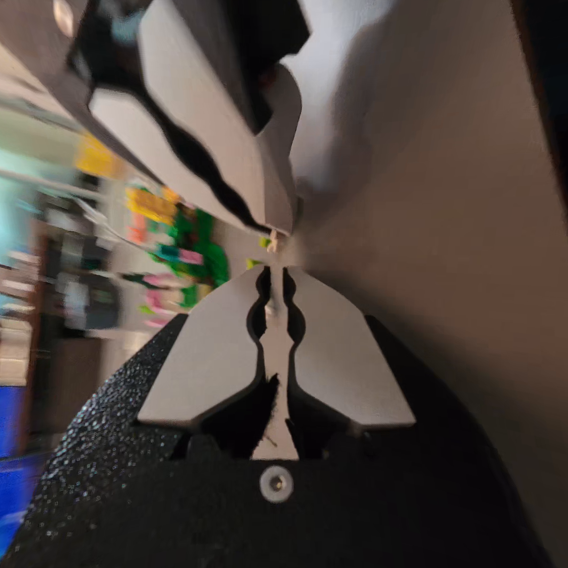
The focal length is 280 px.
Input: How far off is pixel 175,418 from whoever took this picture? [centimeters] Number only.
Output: 6.2
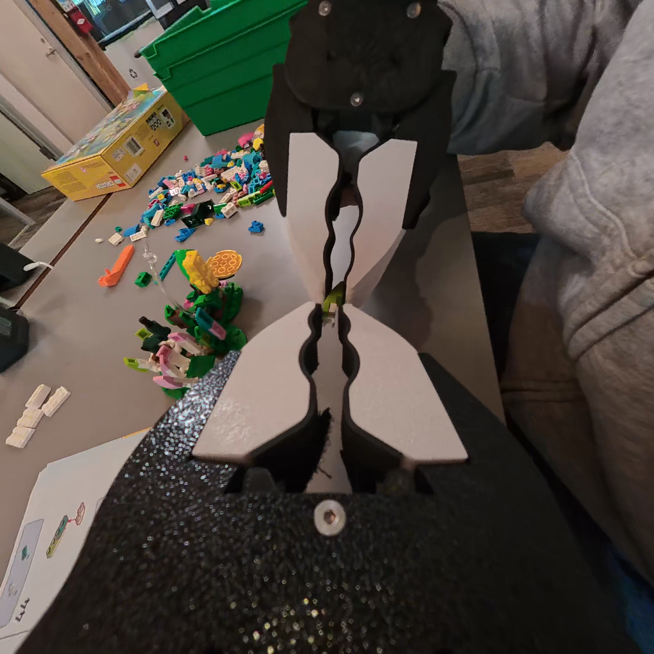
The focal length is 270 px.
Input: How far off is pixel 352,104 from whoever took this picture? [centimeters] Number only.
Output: 13.1
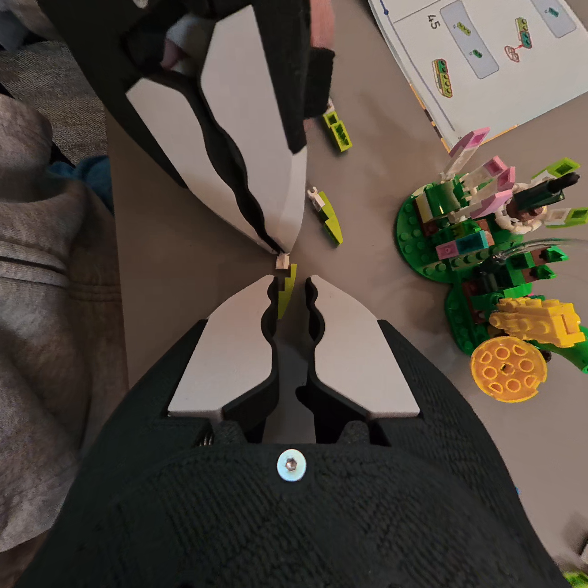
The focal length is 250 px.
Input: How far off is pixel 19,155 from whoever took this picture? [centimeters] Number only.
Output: 14.9
